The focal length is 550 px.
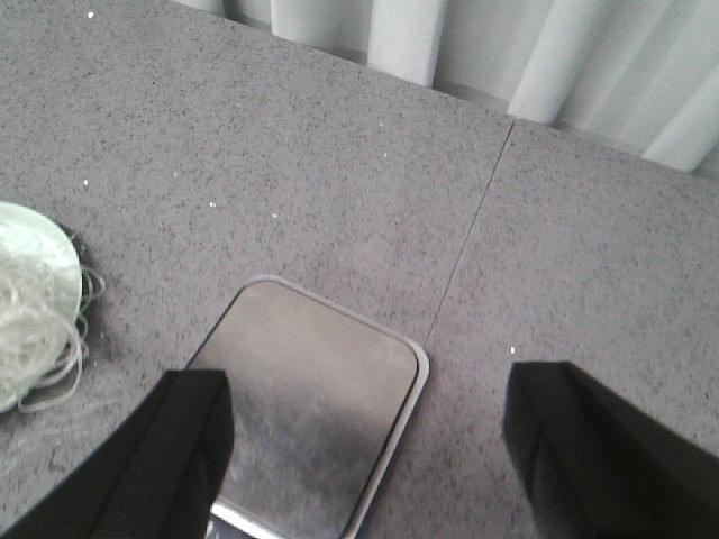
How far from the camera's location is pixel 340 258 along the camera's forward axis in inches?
17.55

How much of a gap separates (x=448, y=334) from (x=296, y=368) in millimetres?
124

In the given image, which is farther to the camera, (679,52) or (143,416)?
(679,52)

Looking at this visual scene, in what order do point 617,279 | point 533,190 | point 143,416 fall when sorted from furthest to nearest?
point 533,190 > point 617,279 > point 143,416

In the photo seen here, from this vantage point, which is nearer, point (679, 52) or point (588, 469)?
point (588, 469)

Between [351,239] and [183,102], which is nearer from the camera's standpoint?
[351,239]

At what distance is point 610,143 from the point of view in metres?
0.533

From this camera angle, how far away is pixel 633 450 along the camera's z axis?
0.259 ft

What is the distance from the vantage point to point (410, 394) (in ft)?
1.209

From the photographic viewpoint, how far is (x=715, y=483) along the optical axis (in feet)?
0.230

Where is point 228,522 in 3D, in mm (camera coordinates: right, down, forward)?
(-74, 154, 324)

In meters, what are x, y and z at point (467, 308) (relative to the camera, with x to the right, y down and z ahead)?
(0.087, 0.040, 0.430)

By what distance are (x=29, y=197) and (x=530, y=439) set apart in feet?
1.563

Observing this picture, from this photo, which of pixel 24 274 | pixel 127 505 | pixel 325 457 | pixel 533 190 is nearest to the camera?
pixel 127 505

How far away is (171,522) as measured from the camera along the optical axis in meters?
0.082

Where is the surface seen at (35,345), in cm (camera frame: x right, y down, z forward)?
(-20.1, 5.6, 35.0)

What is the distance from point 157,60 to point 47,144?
0.135 metres

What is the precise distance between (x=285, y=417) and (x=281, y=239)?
0.515 ft

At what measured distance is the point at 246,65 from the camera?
0.552m

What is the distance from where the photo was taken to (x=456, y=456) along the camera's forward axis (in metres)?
0.374

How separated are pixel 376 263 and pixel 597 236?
0.625 ft

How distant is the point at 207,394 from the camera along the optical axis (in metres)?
0.108

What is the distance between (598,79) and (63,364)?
19.17 inches
